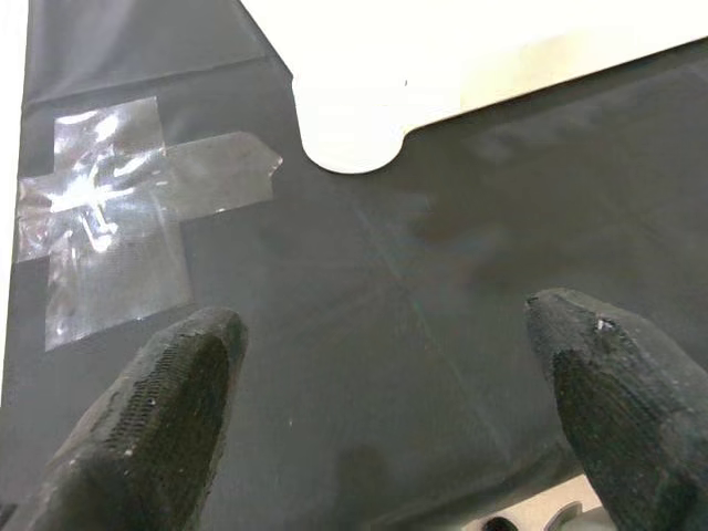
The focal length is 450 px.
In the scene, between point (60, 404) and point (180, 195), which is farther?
point (180, 195)

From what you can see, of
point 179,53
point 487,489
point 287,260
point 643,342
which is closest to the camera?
point 643,342

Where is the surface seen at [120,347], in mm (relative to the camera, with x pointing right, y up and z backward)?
(-116, -37, -220)

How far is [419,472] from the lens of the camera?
19.3cm

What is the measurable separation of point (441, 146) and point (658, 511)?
10.00 inches

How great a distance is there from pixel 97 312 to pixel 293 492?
0.134 meters

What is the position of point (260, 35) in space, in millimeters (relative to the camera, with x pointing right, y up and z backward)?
(-78, 188, -360)

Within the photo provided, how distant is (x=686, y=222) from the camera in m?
0.262

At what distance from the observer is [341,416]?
0.204 metres

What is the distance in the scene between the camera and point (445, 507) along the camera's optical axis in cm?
18.7

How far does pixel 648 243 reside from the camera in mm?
254

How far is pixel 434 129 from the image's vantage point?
297mm

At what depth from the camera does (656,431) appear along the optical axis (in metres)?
0.061

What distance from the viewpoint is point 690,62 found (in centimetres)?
34.2

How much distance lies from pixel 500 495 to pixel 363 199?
0.165 meters

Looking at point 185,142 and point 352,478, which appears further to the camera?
point 185,142

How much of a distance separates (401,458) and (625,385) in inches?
5.72

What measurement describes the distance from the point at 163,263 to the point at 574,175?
24.8cm

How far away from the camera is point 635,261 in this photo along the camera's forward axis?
248 mm

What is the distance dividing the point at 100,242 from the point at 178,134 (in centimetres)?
8.9

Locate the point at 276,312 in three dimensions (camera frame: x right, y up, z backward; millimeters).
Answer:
(-41, -21, -228)

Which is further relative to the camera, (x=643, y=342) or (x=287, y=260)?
(x=287, y=260)

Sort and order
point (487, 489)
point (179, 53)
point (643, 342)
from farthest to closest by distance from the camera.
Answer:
point (179, 53) > point (487, 489) > point (643, 342)
